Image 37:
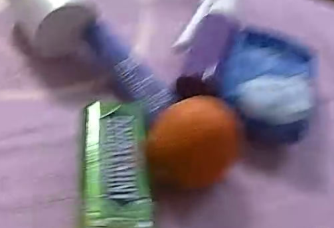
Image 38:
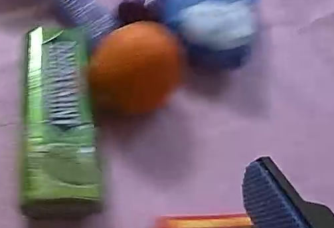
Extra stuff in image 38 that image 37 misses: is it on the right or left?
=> right
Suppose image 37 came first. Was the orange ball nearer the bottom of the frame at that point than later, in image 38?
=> yes
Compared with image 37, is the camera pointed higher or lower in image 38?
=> lower
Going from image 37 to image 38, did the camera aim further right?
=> yes
